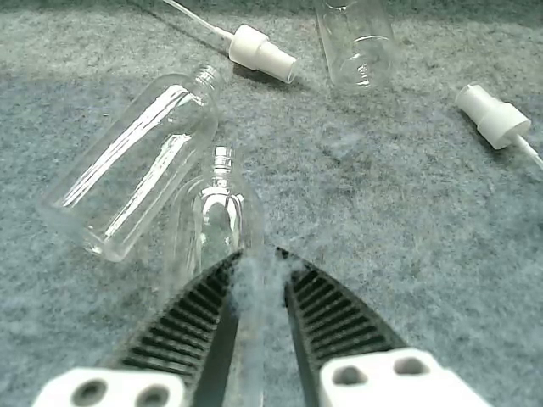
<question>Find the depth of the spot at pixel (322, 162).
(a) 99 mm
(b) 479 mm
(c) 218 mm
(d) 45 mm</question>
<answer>(c) 218 mm</answer>
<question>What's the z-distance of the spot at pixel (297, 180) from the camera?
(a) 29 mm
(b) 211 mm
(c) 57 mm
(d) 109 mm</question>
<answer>(b) 211 mm</answer>
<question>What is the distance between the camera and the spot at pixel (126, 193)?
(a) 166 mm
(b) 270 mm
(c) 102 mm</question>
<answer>(a) 166 mm</answer>
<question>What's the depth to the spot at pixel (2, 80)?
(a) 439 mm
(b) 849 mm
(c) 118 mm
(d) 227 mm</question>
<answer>(d) 227 mm</answer>
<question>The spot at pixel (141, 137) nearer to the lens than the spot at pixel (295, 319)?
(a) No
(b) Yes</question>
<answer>(a) No</answer>
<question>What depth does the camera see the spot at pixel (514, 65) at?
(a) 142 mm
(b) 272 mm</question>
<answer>(b) 272 mm</answer>
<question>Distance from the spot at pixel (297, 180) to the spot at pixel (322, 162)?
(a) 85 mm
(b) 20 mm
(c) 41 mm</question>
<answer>(b) 20 mm</answer>
